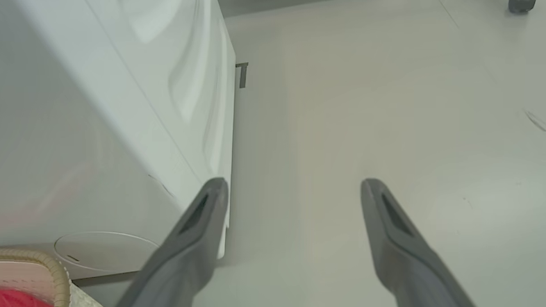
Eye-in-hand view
1. Find the depth of the white washing machine near [44, 81]. In metres, please. Round it.
0.20
2. Range to the spot at [194, 108] (metres)? Round it.
0.39
3. Find the depth of the spot at [10, 18]. In metres, please. Round it.
0.18
